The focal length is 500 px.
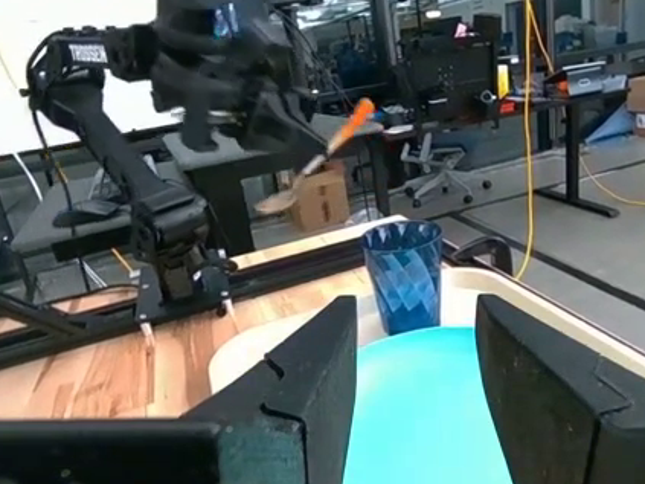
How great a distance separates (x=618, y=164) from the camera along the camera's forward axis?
3882 mm

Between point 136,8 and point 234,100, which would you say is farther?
point 136,8

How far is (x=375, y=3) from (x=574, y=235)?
2057mm

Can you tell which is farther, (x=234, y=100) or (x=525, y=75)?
(x=525, y=75)

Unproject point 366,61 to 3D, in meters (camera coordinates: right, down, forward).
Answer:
(0.325, -1.294, 3.498)

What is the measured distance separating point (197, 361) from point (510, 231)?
2.77 meters

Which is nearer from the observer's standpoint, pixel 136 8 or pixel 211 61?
pixel 211 61

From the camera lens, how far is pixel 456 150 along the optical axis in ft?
12.21

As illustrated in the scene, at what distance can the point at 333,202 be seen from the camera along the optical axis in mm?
3609

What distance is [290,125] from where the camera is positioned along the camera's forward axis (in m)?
0.49

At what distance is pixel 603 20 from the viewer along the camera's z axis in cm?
440.9

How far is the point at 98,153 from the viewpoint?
0.68 metres

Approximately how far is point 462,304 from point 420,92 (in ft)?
6.77

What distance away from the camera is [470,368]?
0.47 m

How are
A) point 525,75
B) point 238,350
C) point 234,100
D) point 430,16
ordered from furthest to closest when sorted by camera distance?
1. point 430,16
2. point 525,75
3. point 238,350
4. point 234,100

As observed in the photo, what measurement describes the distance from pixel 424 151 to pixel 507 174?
0.79 meters

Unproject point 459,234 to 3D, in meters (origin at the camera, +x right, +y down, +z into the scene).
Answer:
(0.900, -0.050, 3.142)

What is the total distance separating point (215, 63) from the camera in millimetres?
502

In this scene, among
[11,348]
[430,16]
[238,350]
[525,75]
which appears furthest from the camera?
[430,16]

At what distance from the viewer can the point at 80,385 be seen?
579mm

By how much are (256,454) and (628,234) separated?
10.464 feet

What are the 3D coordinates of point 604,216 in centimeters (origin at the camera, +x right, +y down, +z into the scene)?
(182.4, -16.6, 299.7)

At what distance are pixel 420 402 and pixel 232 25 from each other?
40.8 cm
